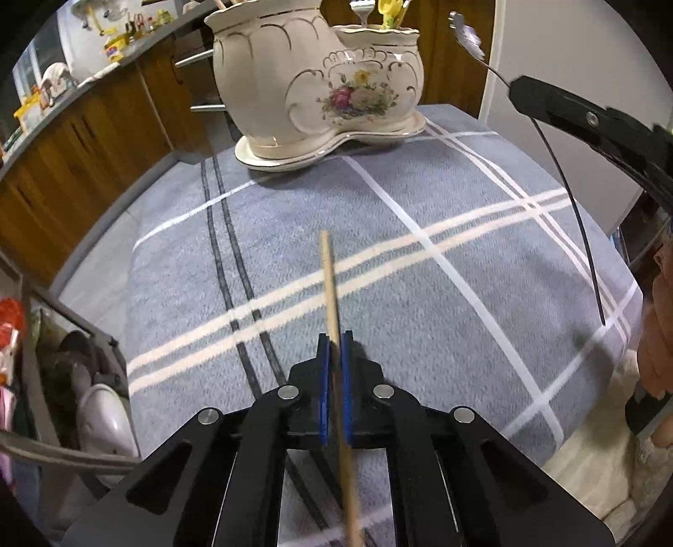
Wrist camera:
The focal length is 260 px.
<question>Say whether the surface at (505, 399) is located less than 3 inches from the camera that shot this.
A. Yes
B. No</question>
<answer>B</answer>
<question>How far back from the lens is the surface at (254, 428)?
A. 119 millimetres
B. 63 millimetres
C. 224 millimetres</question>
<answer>B</answer>
